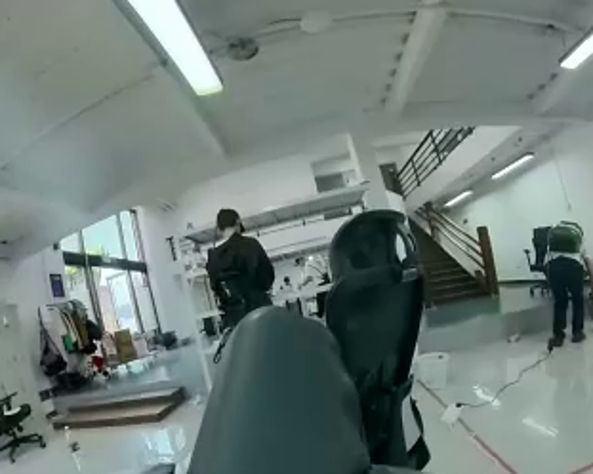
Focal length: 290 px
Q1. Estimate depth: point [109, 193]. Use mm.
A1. 3339 mm.

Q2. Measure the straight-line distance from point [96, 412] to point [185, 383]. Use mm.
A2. It's about 1226 mm.

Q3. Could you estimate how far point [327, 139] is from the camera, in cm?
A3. About 332.6 cm from the camera.

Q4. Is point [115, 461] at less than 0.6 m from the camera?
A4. Nope.

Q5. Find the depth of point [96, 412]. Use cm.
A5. The camera is 256.7 cm from point [96, 412].

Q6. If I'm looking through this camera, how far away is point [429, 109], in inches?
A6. I'd say 130.0 in.

